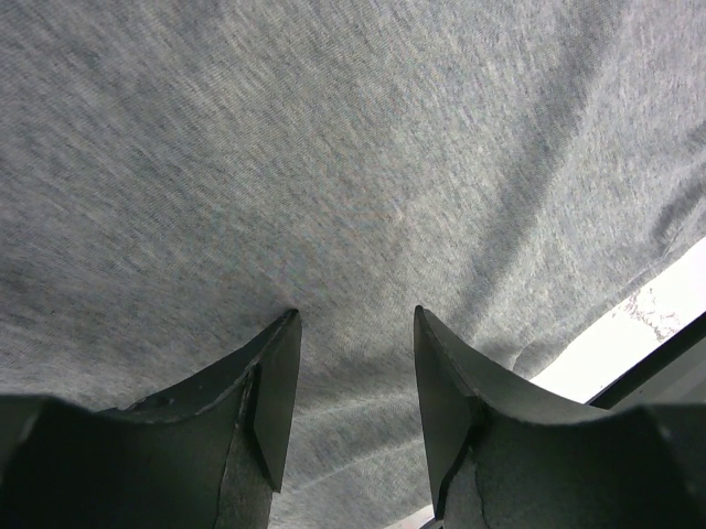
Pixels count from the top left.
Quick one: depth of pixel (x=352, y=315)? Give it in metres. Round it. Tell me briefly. The picture puts pixel (x=352, y=315) at a depth of 0.16 metres.
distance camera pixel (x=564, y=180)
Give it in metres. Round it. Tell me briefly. Pixel (x=564, y=180) has a depth from the camera of 0.17 metres.
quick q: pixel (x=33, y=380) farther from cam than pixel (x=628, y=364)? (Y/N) N
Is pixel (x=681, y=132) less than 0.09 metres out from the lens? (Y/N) N
